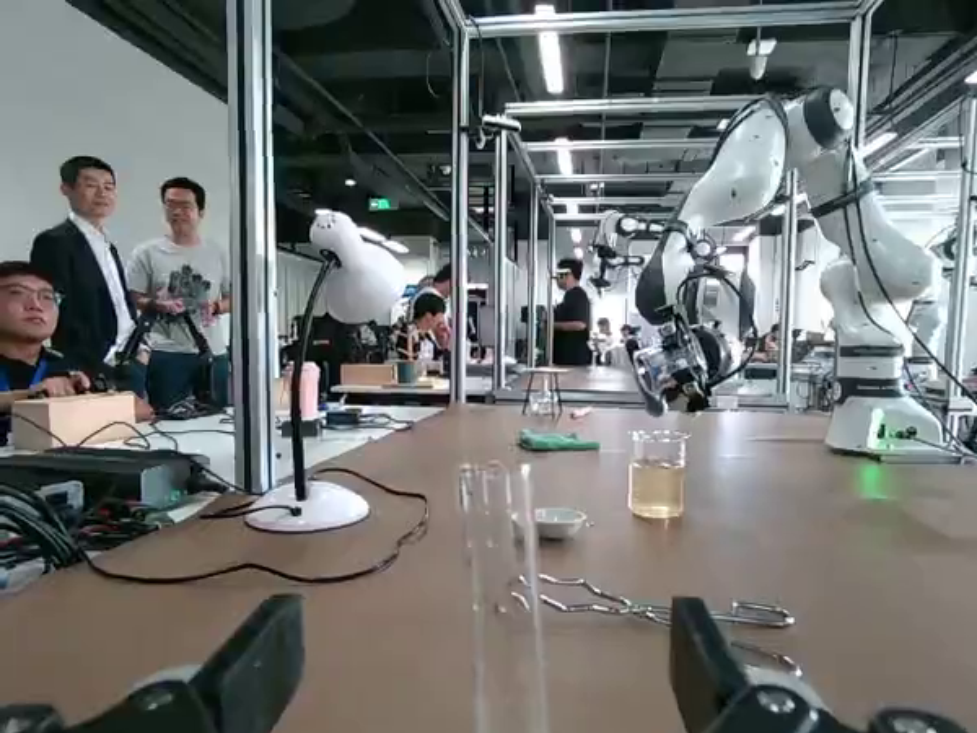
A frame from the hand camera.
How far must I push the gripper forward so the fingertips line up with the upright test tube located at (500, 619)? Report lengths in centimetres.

24.8 cm in the pointing direction.

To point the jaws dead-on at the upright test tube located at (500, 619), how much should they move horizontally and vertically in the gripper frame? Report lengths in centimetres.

You'd move 1.1 cm to the left and 12.7 cm down.

